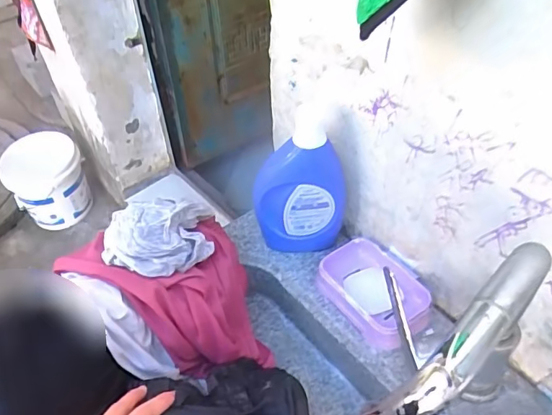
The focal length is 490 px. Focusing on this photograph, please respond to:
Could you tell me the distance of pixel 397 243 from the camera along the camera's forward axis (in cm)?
59.2

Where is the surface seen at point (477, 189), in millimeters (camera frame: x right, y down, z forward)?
(181, -16, 459)

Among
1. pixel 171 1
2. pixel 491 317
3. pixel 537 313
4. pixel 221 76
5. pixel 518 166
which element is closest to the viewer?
pixel 491 317

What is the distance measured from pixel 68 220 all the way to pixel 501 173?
1.732 metres

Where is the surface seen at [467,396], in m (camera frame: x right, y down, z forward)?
(0.189, 0.187, 0.504)

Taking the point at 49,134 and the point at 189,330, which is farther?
the point at 49,134

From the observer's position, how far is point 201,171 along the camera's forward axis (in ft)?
6.100

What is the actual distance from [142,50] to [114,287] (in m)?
1.145

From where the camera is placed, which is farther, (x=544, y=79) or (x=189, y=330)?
(x=189, y=330)

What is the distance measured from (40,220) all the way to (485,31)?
1.829 m

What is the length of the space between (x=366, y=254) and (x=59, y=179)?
4.858 ft

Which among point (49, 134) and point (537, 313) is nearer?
point (537, 313)

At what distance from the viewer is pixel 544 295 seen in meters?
0.458

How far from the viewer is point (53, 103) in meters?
2.625

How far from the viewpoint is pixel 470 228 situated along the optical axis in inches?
19.15

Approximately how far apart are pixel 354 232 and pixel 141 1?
3.836 feet

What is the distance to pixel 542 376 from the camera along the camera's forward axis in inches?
19.97

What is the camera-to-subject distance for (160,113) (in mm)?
1680

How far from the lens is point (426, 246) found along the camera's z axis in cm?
55.3

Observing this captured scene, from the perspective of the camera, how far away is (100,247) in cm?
55.5

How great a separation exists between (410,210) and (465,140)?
0.119 m

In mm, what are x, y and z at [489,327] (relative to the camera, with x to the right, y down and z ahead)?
(122, 69, 293)

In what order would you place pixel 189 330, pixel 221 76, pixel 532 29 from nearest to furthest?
1. pixel 532 29
2. pixel 189 330
3. pixel 221 76
